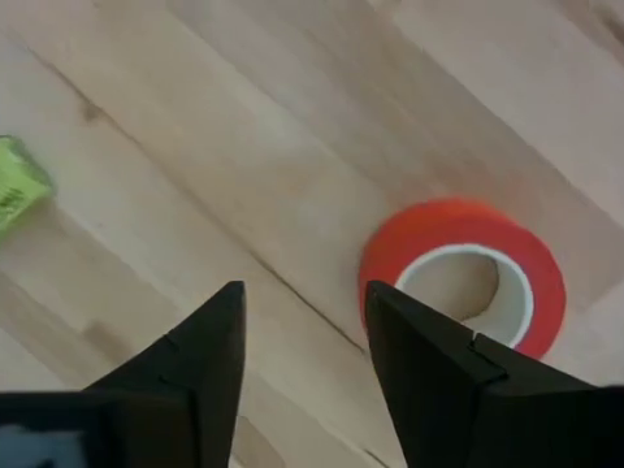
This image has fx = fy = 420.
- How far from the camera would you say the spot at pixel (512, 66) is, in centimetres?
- approximately 14.6 cm
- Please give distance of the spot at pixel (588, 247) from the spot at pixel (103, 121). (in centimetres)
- approximately 19.0 cm
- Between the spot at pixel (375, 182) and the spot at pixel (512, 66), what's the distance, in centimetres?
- approximately 5.9 cm
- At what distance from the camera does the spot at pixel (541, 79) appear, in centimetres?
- approximately 14.7 cm
